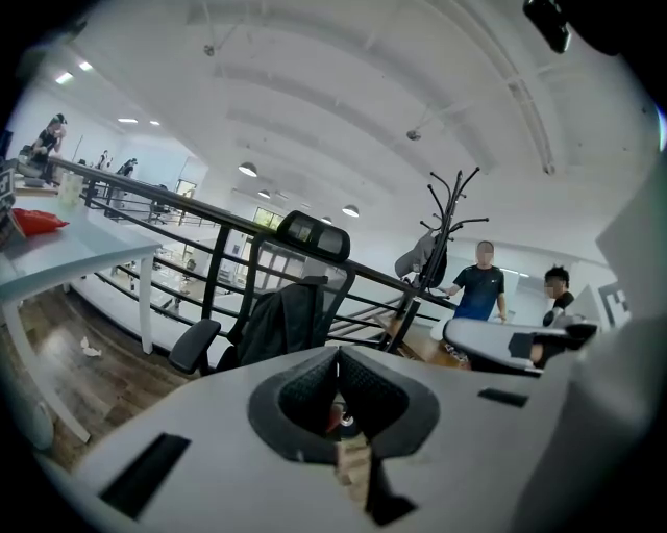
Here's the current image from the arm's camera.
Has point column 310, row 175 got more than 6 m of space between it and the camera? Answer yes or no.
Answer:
No.
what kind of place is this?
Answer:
it looks like an upper level of an open office or workspace with white walls and a wood-look floor.
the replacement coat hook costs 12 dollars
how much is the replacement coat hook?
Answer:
12 dollars
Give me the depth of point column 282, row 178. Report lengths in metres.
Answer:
Point column 282, row 178 sits about 4.38 m away.
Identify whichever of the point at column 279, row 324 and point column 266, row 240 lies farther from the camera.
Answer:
It's point column 266, row 240.
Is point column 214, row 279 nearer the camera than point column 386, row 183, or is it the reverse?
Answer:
Point column 214, row 279 is the nearer one.
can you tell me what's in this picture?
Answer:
it's a wide-angle view of a bright, open office with a black mesh chair by a dark railing, a coat rack, white tables and a few people around, with a black and white gripper in the foreground.
